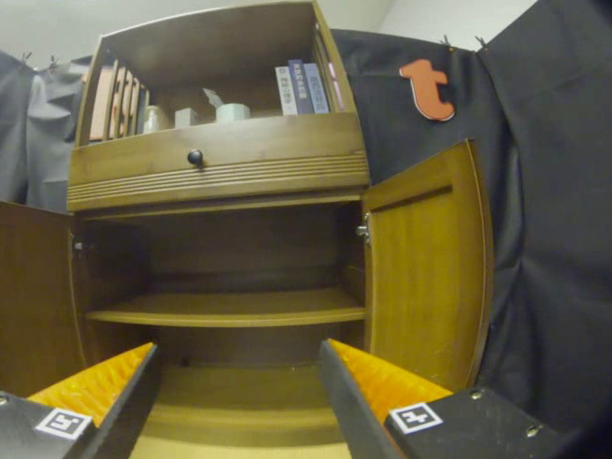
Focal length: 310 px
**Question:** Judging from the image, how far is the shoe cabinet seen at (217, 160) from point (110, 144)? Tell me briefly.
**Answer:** The Euclidean distance from the shoe cabinet seen at (217, 160) to point (110, 144) measures 22.3 cm.

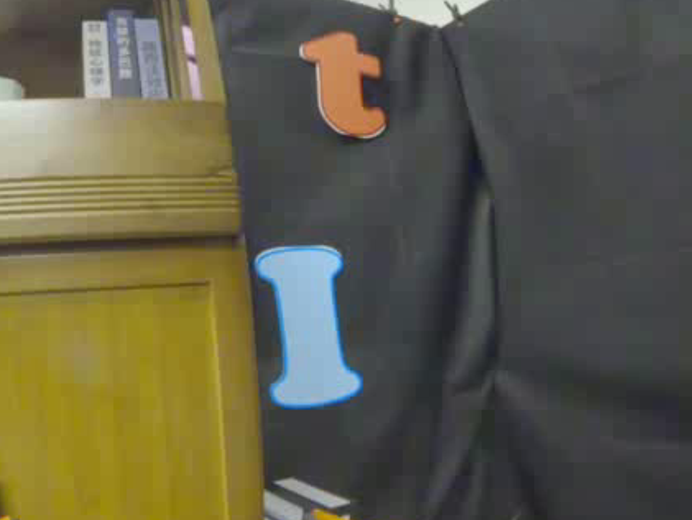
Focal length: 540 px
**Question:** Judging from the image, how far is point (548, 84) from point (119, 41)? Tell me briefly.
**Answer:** The Euclidean distance from point (548, 84) to point (119, 41) measures 85.9 cm.

